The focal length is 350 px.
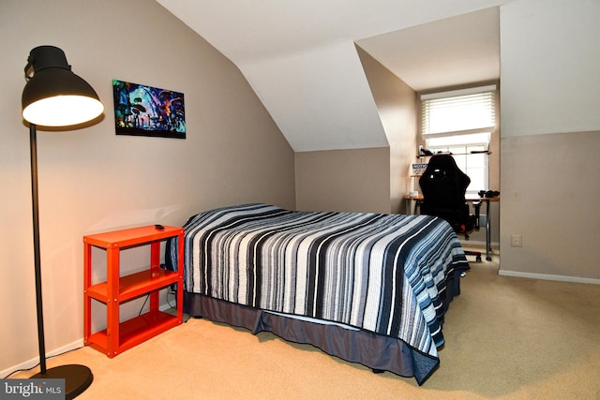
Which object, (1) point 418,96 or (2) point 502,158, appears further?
(1) point 418,96

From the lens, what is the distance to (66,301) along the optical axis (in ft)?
7.18

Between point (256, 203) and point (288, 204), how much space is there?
90cm

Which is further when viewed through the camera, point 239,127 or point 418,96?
point 418,96

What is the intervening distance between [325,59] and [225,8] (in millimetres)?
1020

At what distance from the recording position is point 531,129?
3346 millimetres

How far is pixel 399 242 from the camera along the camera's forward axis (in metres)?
2.02

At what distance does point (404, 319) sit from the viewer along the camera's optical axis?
1757 millimetres

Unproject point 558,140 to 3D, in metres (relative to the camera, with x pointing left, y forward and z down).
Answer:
(-2.40, 3.27, -0.56)

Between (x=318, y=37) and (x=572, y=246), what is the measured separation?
3.02 meters

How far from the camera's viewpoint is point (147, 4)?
8.61 feet

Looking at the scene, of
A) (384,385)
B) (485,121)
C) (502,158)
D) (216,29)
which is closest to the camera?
(384,385)

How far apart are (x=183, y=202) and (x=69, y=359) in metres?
1.31

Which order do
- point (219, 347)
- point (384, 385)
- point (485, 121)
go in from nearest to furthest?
point (384, 385), point (219, 347), point (485, 121)

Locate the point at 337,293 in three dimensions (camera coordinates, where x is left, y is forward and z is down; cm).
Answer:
(-21, 198, 53)

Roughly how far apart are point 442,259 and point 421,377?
0.91m

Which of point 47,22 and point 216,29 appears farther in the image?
point 216,29

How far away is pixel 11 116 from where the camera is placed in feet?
6.34

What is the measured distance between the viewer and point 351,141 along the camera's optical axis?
13.8ft

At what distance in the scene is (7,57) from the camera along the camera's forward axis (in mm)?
1899

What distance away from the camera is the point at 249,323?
237 cm

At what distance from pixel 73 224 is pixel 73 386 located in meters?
0.94

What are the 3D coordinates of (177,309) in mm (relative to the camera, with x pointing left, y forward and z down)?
(879, 2533, 788)
